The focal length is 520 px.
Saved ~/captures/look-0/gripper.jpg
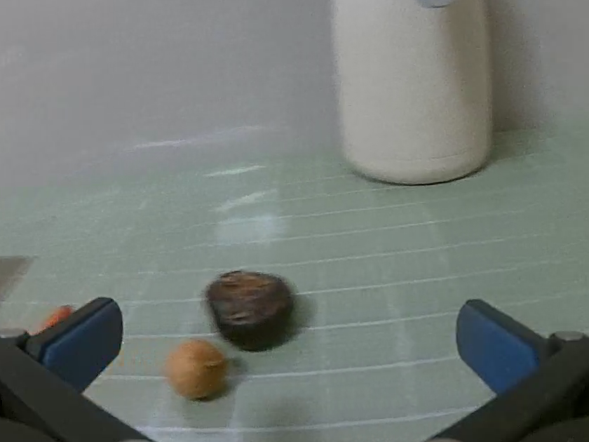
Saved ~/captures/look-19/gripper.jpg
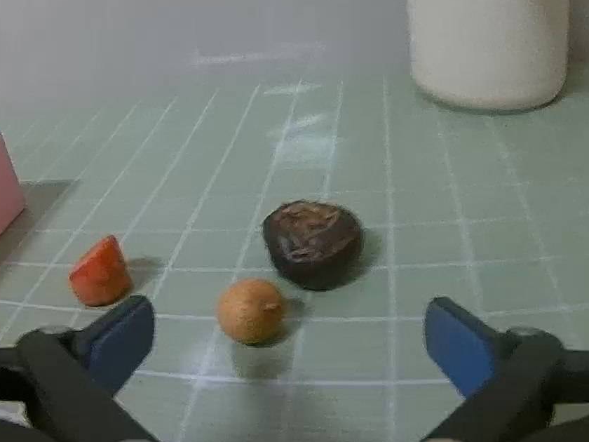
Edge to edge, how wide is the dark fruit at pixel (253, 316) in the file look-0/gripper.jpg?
4.4 cm
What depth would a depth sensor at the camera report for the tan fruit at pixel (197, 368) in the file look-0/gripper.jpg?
21.1 cm
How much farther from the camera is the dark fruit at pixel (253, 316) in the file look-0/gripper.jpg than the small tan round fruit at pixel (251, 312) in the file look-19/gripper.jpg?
4.6 cm
